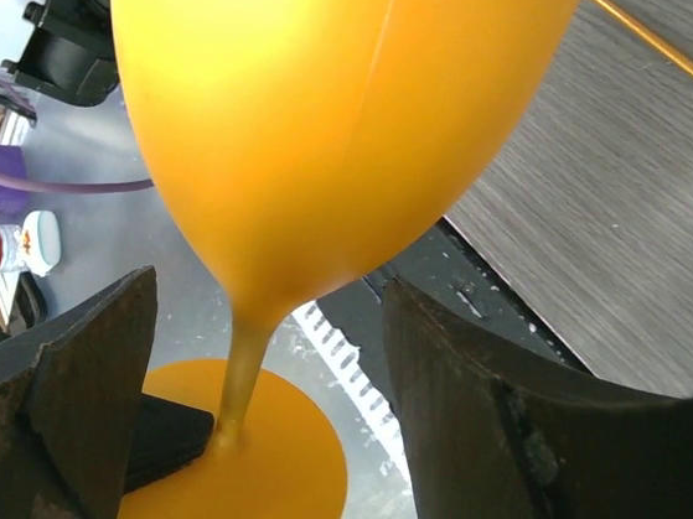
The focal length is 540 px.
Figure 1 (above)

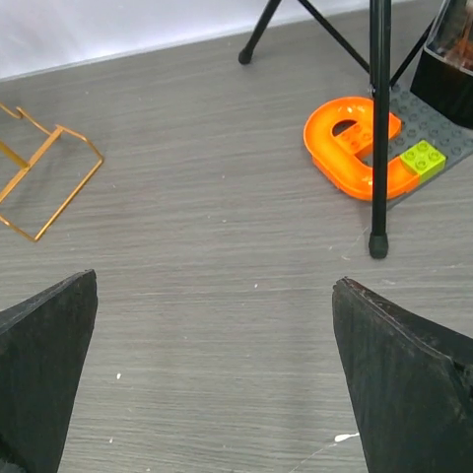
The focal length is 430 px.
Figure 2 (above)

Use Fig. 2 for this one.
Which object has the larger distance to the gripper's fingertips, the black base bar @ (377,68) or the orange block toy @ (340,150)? The orange block toy
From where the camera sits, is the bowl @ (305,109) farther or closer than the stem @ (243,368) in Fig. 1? Closer
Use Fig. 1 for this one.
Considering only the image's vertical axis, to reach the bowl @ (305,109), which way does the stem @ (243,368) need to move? Up
